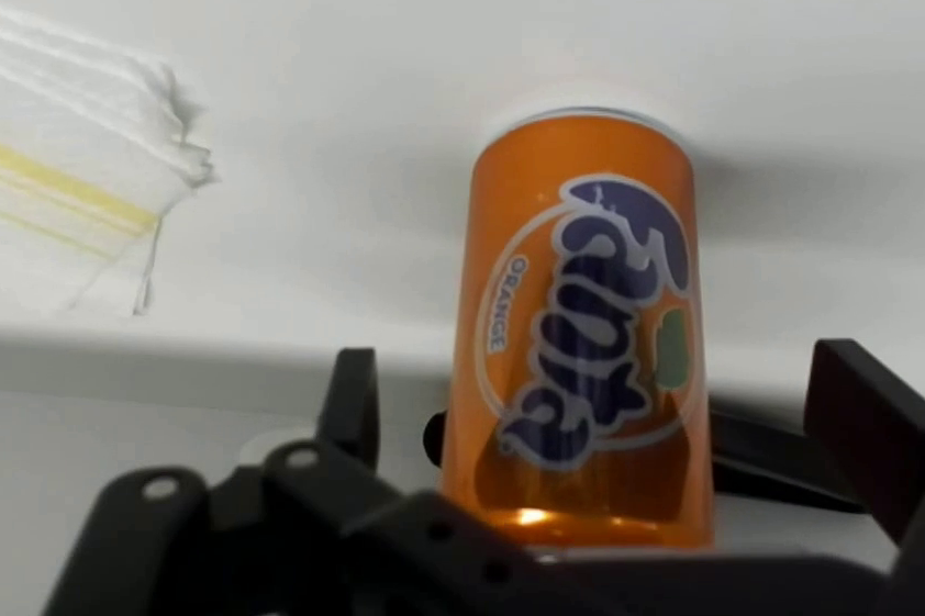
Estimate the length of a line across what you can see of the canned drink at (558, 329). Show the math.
Real span ≈ 5.5 cm
Edges: (457, 329), (702, 329)
Span in the image = 702 - 457 = 245 px
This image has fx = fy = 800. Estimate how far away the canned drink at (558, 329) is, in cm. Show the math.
Distance = focal length * real span / span in the image = 800 * 5.5 / 245 = 18.0 cm
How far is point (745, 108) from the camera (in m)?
0.185
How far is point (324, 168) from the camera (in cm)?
22.2
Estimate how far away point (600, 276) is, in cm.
17.0
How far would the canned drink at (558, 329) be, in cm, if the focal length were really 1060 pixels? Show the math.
Distance = focal length * real span / span in the image = 1060 * 5.5 / 245 = 23.8 cm
